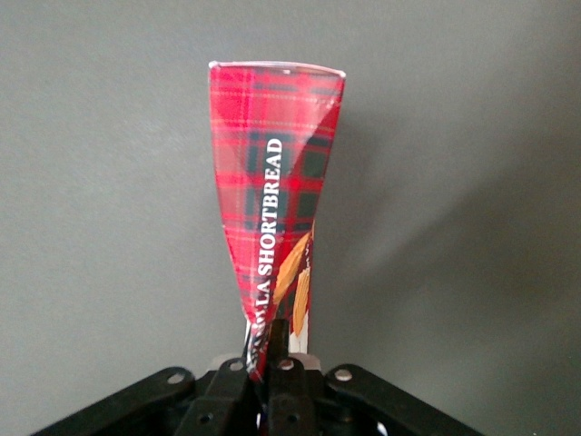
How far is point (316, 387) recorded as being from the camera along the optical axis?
111mm

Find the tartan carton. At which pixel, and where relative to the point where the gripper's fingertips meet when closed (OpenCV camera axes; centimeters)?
(272,182), offset (0.6, -6.4, -6.1)

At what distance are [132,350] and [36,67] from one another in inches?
7.24

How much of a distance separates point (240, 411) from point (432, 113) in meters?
0.189

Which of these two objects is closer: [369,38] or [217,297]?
[369,38]

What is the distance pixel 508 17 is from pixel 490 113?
5.3cm

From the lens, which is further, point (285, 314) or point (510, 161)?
point (510, 161)

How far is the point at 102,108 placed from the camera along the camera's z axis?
0.683 ft

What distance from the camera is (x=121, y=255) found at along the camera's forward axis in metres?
0.224

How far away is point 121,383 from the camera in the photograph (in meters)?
0.241

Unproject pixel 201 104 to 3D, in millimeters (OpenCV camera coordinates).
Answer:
(-54, -70, 208)

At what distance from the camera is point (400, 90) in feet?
0.675

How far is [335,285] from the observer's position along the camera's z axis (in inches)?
8.96

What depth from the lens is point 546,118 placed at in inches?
8.20

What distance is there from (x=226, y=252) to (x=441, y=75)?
167mm

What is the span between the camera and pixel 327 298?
229 mm

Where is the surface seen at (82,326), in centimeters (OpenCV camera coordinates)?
(-14.1, 6.9, 23.4)
